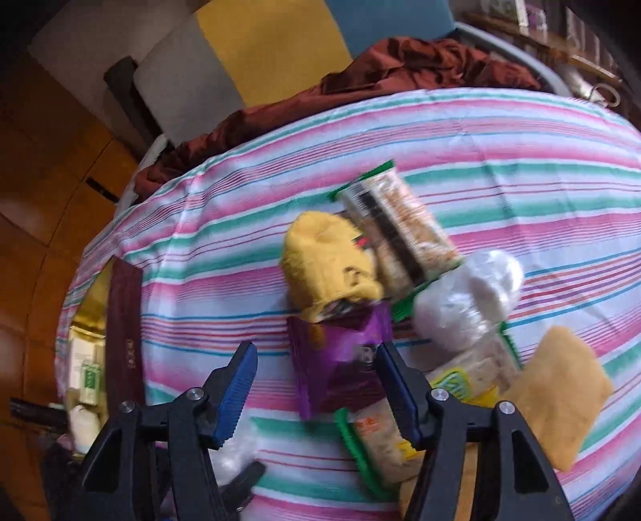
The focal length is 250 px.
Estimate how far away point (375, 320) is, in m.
0.133
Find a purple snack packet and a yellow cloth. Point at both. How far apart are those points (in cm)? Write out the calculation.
Purple snack packet: pixel (332, 353), depth ≈ 12.0 cm
Yellow cloth: pixel (323, 265), depth ≈ 11.4 cm
Gap in the image plane ≈ 4.4 cm
Depth gap = 12.0 − 11.4 = 0.6 cm
Straight-line distance = √(gap in the image plane² + depth gap²) = √(4.4² + 0.6²) = 4.4 cm
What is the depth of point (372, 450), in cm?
10.4
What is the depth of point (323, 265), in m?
0.114
